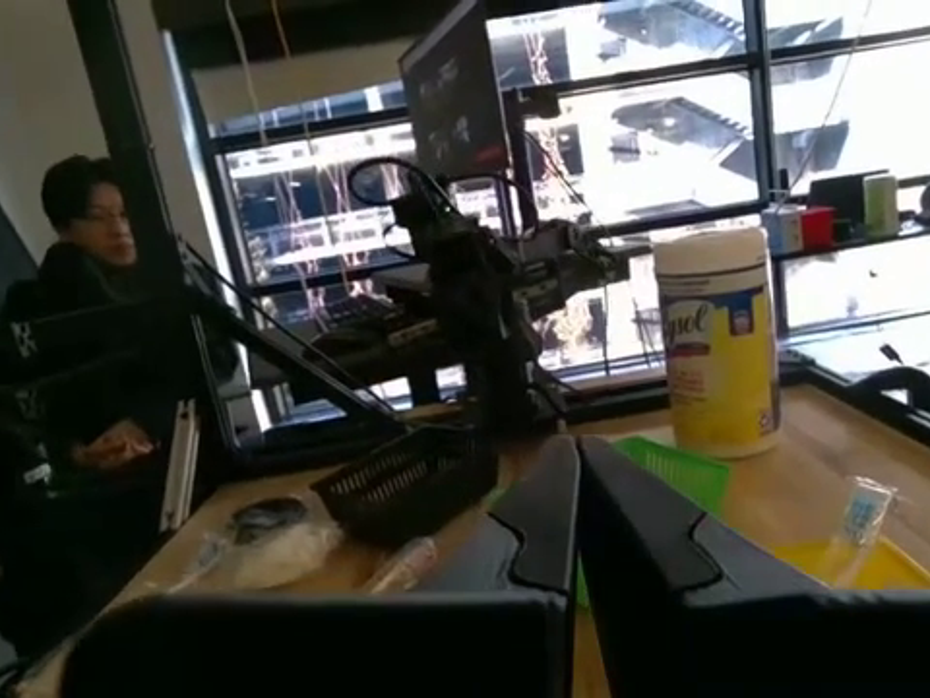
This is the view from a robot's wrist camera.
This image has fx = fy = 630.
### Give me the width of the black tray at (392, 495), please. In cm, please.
My estimate is 15.4 cm.

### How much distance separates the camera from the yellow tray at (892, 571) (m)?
That's 0.329 m.

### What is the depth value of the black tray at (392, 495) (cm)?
58.6 cm or so.

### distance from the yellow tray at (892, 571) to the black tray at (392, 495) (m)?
0.408 m or so.

